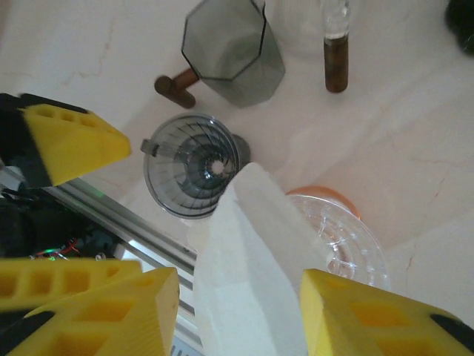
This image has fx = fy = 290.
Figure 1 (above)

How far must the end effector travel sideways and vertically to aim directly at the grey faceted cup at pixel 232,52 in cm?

Left 0.8 cm, then up 5.0 cm.

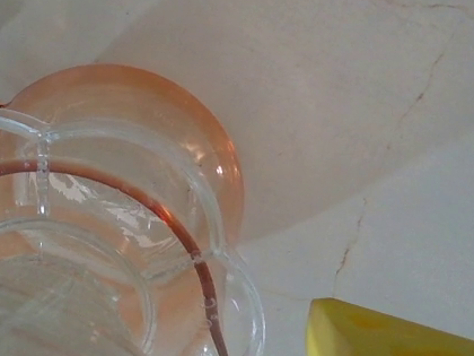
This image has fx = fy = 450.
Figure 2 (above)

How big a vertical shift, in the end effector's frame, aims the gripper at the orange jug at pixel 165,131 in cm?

Up 0.2 cm.

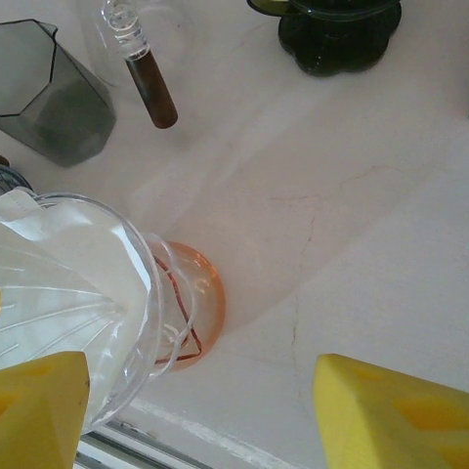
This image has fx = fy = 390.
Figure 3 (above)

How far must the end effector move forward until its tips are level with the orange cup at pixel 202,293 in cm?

Approximately 19.1 cm.

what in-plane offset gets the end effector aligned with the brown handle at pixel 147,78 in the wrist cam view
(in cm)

Left 3.9 cm, then up 4.8 cm.

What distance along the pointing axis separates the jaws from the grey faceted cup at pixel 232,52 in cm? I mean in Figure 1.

Approximately 32.5 cm.

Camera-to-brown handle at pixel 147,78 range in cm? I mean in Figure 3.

Approximately 28.2 cm.

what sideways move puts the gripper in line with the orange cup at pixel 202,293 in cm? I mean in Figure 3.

Right 0.3 cm.

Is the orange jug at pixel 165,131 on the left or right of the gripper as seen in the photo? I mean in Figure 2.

Left.

